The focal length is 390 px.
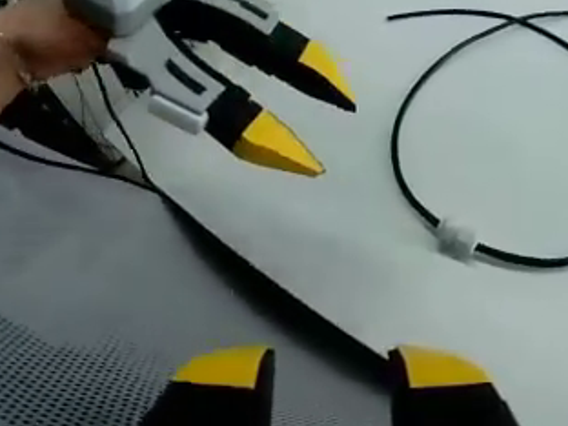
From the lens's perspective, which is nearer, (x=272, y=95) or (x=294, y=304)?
(x=294, y=304)

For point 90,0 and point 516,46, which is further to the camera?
point 516,46

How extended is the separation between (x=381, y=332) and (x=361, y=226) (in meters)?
0.091

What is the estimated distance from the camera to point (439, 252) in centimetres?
26.5

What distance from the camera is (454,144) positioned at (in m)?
0.312

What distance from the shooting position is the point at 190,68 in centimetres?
18.4

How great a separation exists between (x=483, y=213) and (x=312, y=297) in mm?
146

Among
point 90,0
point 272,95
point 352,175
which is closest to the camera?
point 90,0

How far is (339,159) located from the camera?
0.358 metres

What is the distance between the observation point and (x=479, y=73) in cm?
34.7

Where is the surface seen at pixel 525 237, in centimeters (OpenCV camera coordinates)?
(17.3, 2.1, 23.9)

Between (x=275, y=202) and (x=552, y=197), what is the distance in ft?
0.793

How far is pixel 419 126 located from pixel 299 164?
0.636 ft

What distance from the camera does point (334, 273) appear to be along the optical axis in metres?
0.292

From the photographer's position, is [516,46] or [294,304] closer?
[294,304]

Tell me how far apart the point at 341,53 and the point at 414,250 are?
0.994 ft

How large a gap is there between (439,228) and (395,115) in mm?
141

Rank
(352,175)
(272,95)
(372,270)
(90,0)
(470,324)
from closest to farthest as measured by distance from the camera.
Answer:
(90,0), (470,324), (372,270), (352,175), (272,95)

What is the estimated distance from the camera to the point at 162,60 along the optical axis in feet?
0.584

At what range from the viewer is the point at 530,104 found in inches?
11.76

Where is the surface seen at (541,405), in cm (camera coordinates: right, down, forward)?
(15.1, 12.3, 17.5)

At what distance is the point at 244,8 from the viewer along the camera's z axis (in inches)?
7.89

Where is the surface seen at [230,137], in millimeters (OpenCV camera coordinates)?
(-28, -38, 191)
